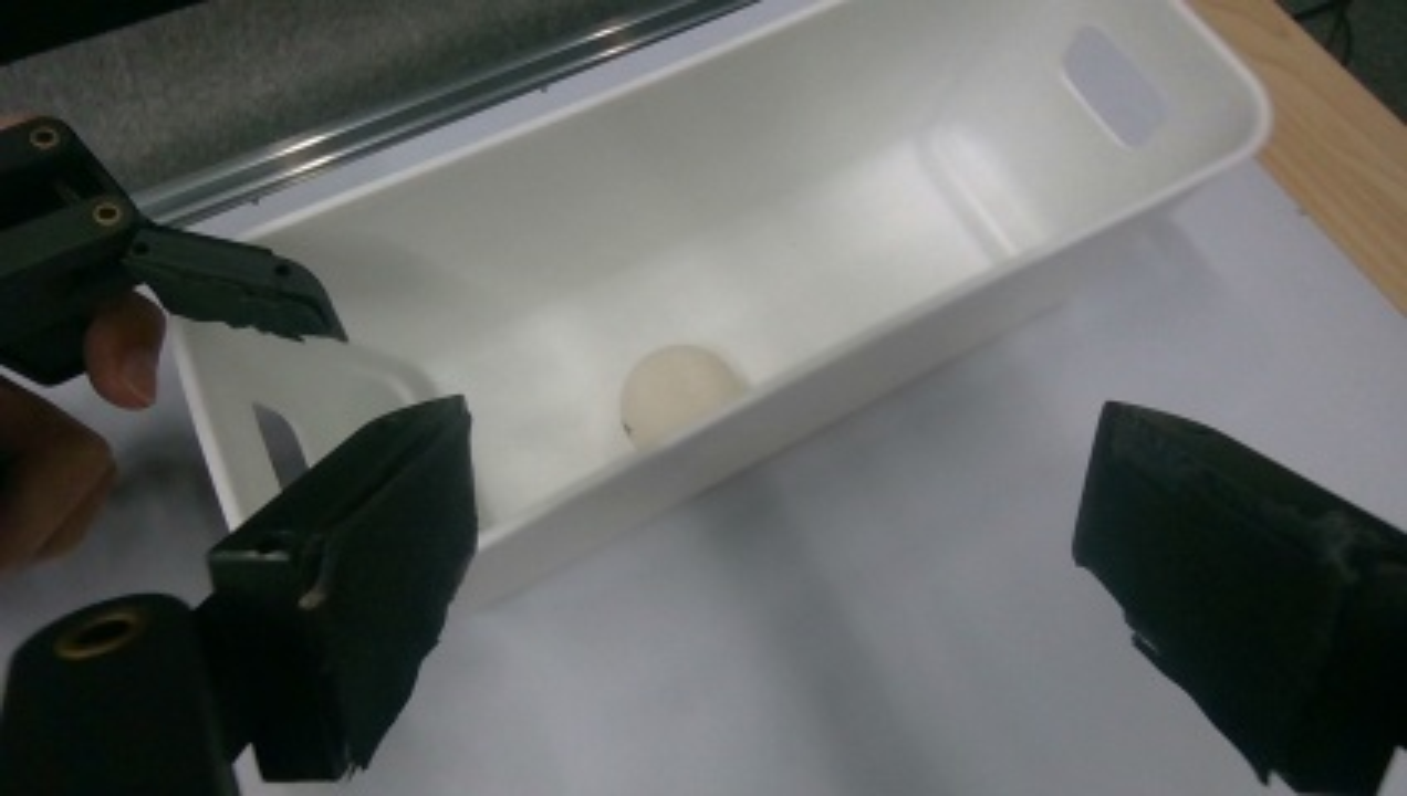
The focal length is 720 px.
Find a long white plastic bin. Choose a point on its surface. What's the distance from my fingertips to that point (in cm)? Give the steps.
Where the fingertips would meet: pixel (759, 439), depth ≈ 11.2 cm
Long white plastic bin: pixel (804, 194), depth ≈ 28.6 cm
Forward = object depth − fingertip depth = 28.6 − 11.2 = 17.4 cm
Right of the fingertips ≈ 3.2 cm
Down from the fingertips ≈ -8.7 cm
Straight-line distance = √(forward² + right² + down²) = √(17.4² + 3.2² + (-8.7)²) = 19.7 cm
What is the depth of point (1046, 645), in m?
0.24
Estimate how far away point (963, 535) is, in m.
0.25
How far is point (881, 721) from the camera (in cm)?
22.8
